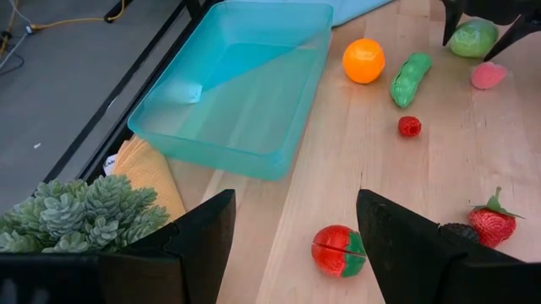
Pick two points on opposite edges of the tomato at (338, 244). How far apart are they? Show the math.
Actual span ≈ 4.2 cm
Opposite edges: (338, 225), (338, 276)
Span in the image = 276 - 225 = 51 px
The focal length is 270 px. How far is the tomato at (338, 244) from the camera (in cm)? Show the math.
Depth = focal length × actual span / span in the image = 270 × 4.2 / 51 = 22.2 cm
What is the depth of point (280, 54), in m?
0.43
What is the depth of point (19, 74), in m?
2.13
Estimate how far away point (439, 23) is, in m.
0.41
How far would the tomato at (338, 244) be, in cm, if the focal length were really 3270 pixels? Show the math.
Depth = focal length × actual span / span in the image = 3270 × 4.2 / 51 = 269.3 cm
